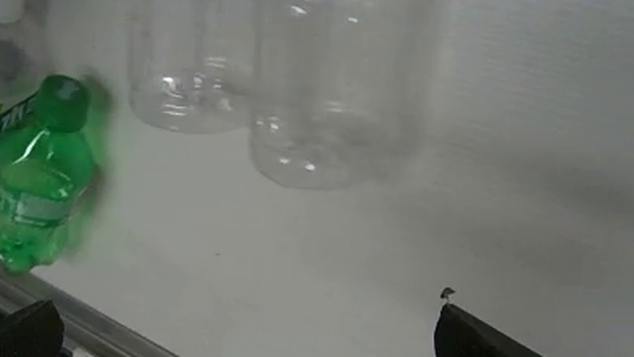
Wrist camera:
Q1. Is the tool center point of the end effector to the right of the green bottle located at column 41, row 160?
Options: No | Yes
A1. Yes

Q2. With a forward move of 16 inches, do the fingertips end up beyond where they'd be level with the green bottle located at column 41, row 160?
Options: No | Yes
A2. Yes

